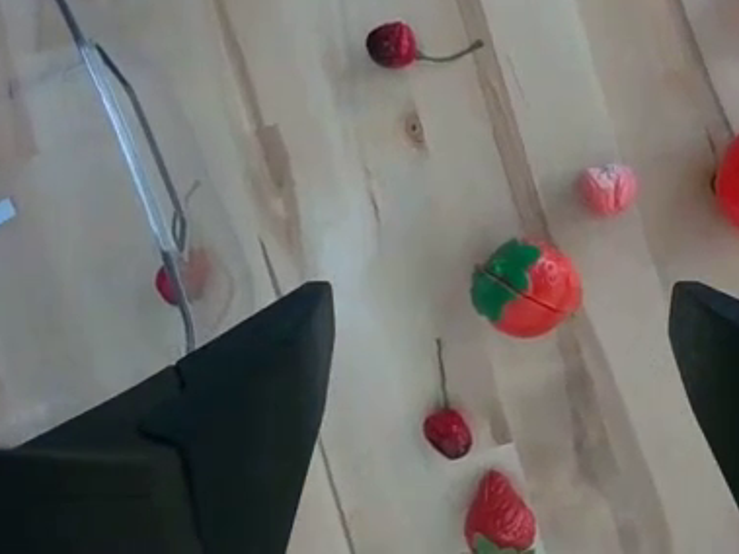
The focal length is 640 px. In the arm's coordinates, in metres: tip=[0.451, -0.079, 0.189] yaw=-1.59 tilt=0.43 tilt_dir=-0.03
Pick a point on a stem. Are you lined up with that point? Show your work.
Stem: at (476, 45)
Spot straight below the gripper: (479, 271)
Offset right in the picture: about -0.001 m
Offset up in the picture: about 0.107 m
Picture right, in the arm's axes = (cos(yaw), sin(yaw)) = (cos(-1.59), sin(-1.59)) = (-0.019, -1.000)
Picture up, in the arm's axes = (-sin(yaw), cos(yaw)) = (1.000, -0.019)
Move = offset right * picture right + offset up * picture up = -0.001 * (-0.019, -1.000) + 0.107 * (1.000, -0.019) = (0.107, -0.001) m
Target = tip + move = (0.451, -0.079) + (0.107, -0.001) = (0.558, -0.080) m
Distance to move = sqrt(0.107^2 + (-0.001)^2) = 0.107 m
Lined up (within 0.02 m)? 0.107 >= 0.02, so no
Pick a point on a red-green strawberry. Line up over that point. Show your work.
Red-green strawberry: at (525, 287)
Spot straight below the gripper: (479, 271)
Offset right in the picture: about 0.018 m
Offset up in the picture: about -0.006 m
Picture right, in the arm's axes = (cos(yaw), sin(yaw)) = (cos(-1.59), sin(-1.59)) = (-0.019, -1.000)
Picture up, in the arm's axes = (-sin(yaw), cos(yaw)) = (1.000, -0.019)
Move = offset right * picture right + offset up * picture up = 0.018 * (-0.019, -1.000) + (-0.006) * (1.000, -0.019) = (-0.006, -0.018) m
Target = tip + move = (0.451, -0.079) + (-0.006, -0.018) = (0.445, -0.097) m
Distance to move = sqrt((-0.006)^2 + (-0.018)^2) = 0.019 m
Lined up before the move (within 0.02 m)? 0.019 < 0.02, so yes
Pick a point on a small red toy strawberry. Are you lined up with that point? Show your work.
Small red toy strawberry: at (498, 515)
Spot straight below the gripper: (479, 271)
Offset right in the picture: about 0.009 m
Offset up in the picture: about -0.106 m
Picture right, in the arm's axes = (cos(yaw), sin(yaw)) = (cos(-1.59), sin(-1.59)) = (-0.019, -1.000)
Picture up, in the arm's axes = (-sin(yaw), cos(yaw)) = (1.000, -0.019)
Move = offset right * picture right + offset up * picture up = 0.009 * (-0.019, -1.000) + (-0.106) * (1.000, -0.019) = (-0.106, -0.007) m
Target = tip + move = (0.451, -0.079) + (-0.106, -0.007) = (0.345, -0.086) m
Distance to move = sqrt((-0.106)^2 + (-0.007)^2) = 0.106 m
Lined up (within 0.02 m)? 0.106 >= 0.02, so no
